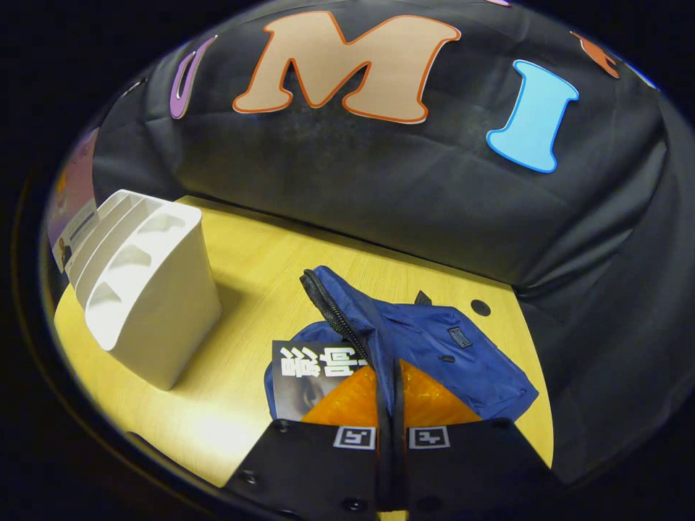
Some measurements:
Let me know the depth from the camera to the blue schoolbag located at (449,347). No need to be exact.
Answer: Roughly 13 in from the viewpoint.
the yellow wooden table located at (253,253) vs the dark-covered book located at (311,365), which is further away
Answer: The more distant is the yellow wooden table.
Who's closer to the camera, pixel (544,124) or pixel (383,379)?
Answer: That's pixel (383,379).
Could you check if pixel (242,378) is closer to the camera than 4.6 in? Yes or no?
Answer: no
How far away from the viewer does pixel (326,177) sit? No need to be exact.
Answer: Around 18 in.
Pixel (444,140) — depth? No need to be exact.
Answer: Looks like 14 in.
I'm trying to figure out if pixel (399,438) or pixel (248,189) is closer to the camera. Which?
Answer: pixel (399,438)
